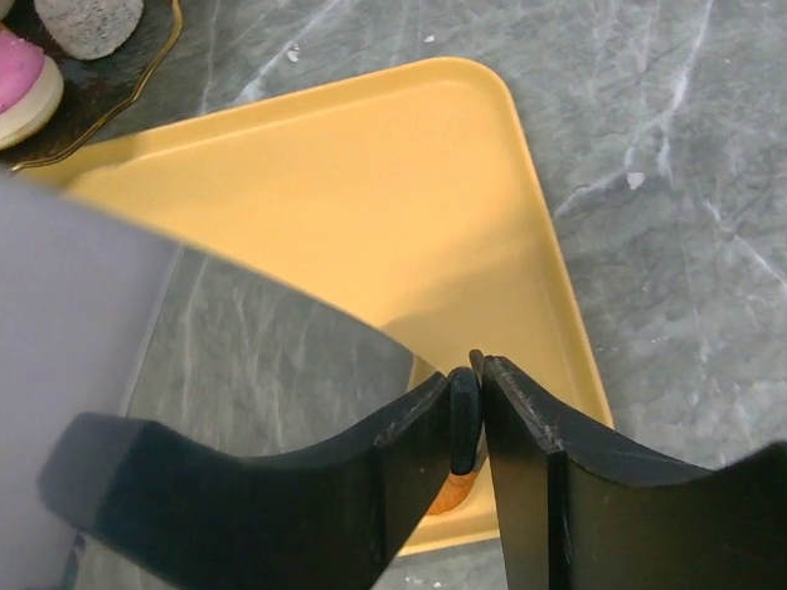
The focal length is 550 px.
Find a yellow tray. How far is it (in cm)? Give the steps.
Position in the image: (369, 214)
Endpoints: (316, 298), (442, 58)
Size in the image = √((442 - 316)² + (298 - 58)²) = 271 px
True size ≈ 13.7 cm
Depth = focal length · true size / size in the image = 550 · 13.7 / 271 = 27.8 cm
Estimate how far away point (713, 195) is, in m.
0.244
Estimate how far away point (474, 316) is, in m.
0.237
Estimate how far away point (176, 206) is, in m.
0.278
